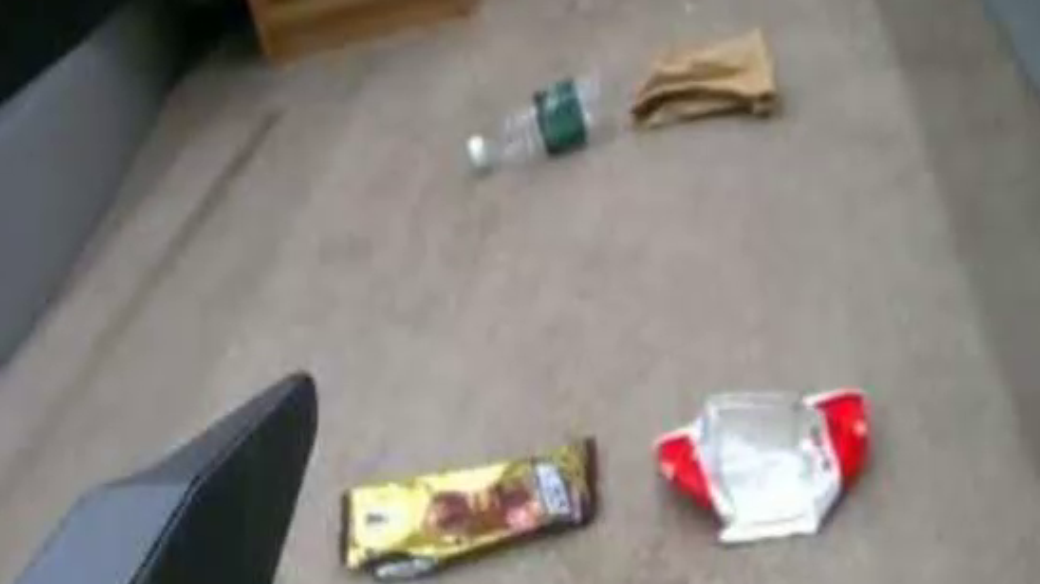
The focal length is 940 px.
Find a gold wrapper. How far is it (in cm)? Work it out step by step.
Pixel: (410, 528)
Endpoints: (343, 542), (595, 488)
Apparent span = sqrt((595 - 343)^2 + (542 - 488)^2) = 258 px
Physical span ≈ 20.4 cm
Depth = focal length * physical span / apparent span = 940 * 20.4 / 258 = 74.3 cm
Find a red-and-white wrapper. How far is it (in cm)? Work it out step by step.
Pixel: (765, 461)
Endpoints: (661, 469), (864, 466)
Apparent span = sqrt((864 - 661)^2 + (469 - 466)^2) = 203 px
Physical span ≈ 14.9 cm
Depth = focal length * physical span / apparent span = 940 * 14.9 / 203 = 69.0 cm
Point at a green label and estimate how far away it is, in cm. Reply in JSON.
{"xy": [557, 105], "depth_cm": 116.4}
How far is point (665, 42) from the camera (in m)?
1.377
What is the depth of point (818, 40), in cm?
126.3
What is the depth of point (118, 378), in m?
1.042
